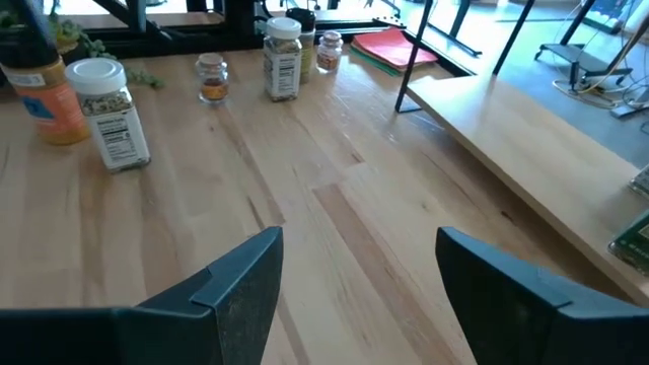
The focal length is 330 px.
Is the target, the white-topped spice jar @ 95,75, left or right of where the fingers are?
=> Left.
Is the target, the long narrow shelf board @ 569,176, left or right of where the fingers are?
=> Right.
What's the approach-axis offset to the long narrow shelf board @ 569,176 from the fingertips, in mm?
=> 271 millimetres.
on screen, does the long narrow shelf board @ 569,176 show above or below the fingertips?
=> Above.
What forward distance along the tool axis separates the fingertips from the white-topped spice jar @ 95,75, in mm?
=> 205 millimetres.
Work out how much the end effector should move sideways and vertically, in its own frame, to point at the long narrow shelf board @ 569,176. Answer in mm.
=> Right: 273 millimetres; down: 72 millimetres.
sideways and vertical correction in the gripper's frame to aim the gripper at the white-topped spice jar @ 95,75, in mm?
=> Left: 217 millimetres; up: 45 millimetres.
